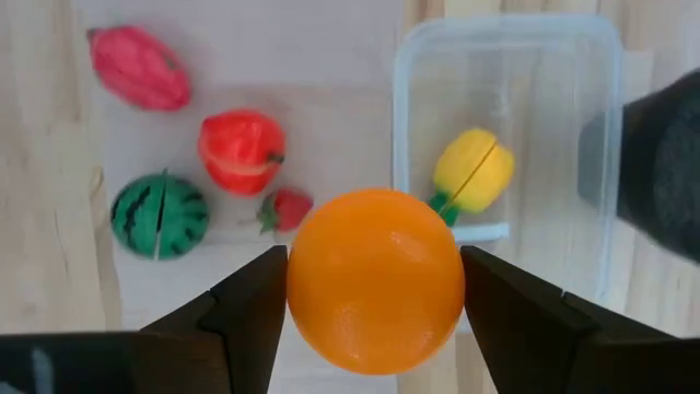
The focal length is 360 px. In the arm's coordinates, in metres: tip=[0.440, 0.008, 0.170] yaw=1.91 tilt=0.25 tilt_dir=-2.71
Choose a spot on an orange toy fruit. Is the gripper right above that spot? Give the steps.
Orange toy fruit: pixel (375, 274)
Where the gripper would land: (381, 260)
Error right in the image ≈ -0.003 m
Error up in the image ≈ 0.002 m
Image right, in the arm's axes = (cos(yaw), sin(yaw)) = (cos(1.91), sin(1.91)) = (-0.333, 0.943)
Image up, in the arm's axes = (-sin(yaw), cos(yaw)) = (-0.943, -0.333)
Move = error right × image right + error up × image up = -0.003 × (-0.333, 0.943) + 0.002 × (-0.943, -0.333) = (-0.001, -0.003) m
Goal = tip + move = (0.440, 0.008) + (-0.001, -0.003) = (0.439, 0.005) m
Length of the move = √((-0.001)² + (-0.003)²) = 0.003 m
Lined up (within 0.02 m)? 0.003 < 0.02, so yes
